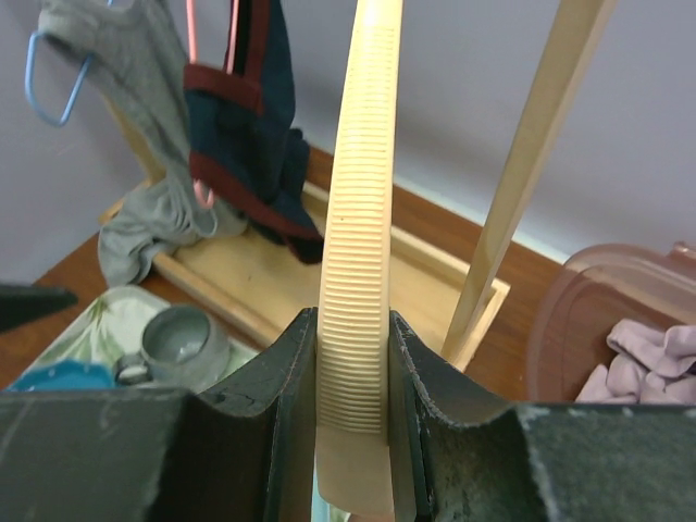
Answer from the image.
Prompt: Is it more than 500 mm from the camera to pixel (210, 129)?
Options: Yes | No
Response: No

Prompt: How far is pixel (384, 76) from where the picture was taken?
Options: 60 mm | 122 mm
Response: 122 mm

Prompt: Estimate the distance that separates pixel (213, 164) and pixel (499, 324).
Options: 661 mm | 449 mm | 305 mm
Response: 449 mm

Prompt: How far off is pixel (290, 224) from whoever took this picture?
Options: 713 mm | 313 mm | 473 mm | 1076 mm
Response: 473 mm

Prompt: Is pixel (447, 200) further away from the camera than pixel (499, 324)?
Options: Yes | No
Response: Yes

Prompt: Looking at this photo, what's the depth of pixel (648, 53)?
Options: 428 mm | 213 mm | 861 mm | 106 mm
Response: 428 mm

